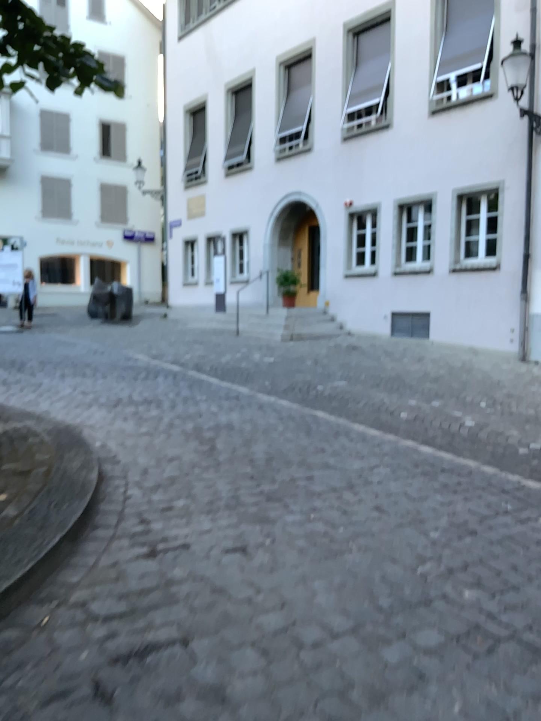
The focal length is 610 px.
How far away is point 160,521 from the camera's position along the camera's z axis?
10.7ft

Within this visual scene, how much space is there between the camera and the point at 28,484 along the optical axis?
340cm

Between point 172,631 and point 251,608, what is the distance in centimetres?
36

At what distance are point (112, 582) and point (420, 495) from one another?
7.60 ft

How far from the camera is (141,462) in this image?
4262 mm

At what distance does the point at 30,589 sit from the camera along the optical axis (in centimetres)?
238

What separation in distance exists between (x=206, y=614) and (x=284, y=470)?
82.1 inches

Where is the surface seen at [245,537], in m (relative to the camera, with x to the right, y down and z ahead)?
(-0.13, 0.96, 3.12)

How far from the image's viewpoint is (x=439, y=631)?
240 cm

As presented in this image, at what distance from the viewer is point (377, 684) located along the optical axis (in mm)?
2014

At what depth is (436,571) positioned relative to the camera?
9.60 feet

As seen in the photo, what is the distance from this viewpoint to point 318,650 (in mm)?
2172

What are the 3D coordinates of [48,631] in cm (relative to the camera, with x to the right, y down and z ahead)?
(-78, 98, 213)

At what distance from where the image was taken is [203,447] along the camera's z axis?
15.7 ft

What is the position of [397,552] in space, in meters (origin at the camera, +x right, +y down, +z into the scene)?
(0.66, 1.03, 3.11)

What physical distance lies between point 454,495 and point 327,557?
1571 millimetres
